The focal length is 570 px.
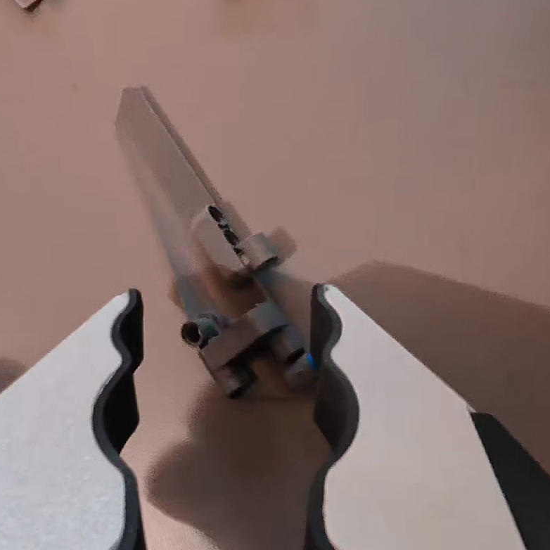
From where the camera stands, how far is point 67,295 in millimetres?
170

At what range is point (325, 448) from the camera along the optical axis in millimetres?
84

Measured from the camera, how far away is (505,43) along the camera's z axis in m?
0.158

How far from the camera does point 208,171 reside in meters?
0.168

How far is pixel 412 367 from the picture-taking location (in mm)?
104

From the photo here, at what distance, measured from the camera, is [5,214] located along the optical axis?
17.8cm

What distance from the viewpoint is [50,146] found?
17.8cm

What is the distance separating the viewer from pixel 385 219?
0.156 meters
